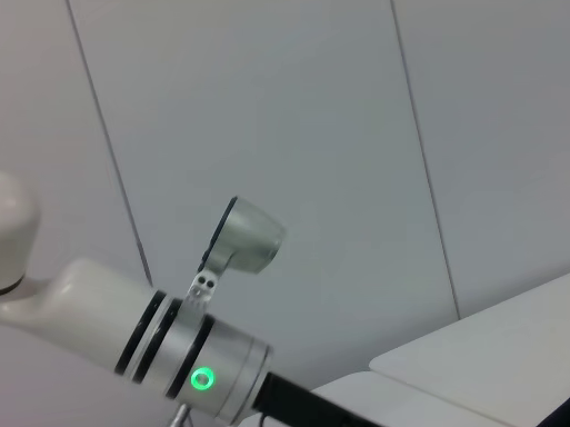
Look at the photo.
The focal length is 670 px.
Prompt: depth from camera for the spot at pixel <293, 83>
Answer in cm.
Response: 83.2 cm, roughly.

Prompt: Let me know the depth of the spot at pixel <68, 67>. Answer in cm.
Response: The depth is 74.6 cm.

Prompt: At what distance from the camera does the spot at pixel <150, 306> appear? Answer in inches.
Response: The camera is 16.8 in from the spot at pixel <150, 306>.

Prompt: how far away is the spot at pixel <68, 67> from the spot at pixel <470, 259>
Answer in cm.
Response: Roughly 57.5 cm.

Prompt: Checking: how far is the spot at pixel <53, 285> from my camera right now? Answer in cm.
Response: The depth is 42.6 cm.

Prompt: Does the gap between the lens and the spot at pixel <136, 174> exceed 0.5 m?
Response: Yep

